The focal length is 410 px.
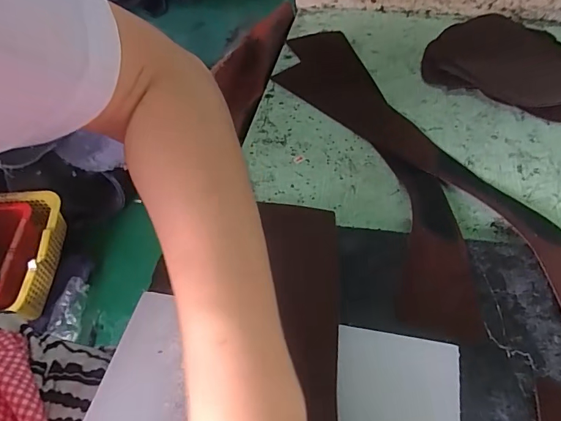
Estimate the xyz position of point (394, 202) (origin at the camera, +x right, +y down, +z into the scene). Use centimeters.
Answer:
(10.3, -0.7, 36.3)

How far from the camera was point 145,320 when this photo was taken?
26.1 centimetres

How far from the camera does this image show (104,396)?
0.235 metres

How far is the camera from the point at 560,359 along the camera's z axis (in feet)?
0.814

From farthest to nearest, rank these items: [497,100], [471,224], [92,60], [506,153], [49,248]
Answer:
[49,248] > [497,100] > [506,153] > [471,224] > [92,60]

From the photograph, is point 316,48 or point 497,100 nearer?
point 497,100

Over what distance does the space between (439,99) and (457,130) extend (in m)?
0.049

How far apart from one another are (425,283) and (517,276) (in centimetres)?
6.7

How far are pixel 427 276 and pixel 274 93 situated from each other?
28.0 cm

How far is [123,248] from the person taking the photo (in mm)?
1306

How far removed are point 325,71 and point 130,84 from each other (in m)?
0.296

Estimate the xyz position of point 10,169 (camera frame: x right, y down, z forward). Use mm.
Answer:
(-718, -111, 1165)

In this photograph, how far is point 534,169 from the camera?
0.371 m

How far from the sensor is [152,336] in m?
0.256

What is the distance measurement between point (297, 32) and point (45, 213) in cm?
101.3

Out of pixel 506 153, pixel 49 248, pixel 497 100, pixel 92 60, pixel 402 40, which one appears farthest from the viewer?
pixel 49 248

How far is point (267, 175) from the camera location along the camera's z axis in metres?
0.400

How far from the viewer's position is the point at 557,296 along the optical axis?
27.1 cm

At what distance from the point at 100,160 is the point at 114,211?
159 mm

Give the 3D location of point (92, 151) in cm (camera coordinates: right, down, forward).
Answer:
(-55.9, -17.7, 128.3)

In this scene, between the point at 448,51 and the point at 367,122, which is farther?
the point at 448,51

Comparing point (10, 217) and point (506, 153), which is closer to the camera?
point (506, 153)

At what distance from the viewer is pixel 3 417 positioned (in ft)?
1.113
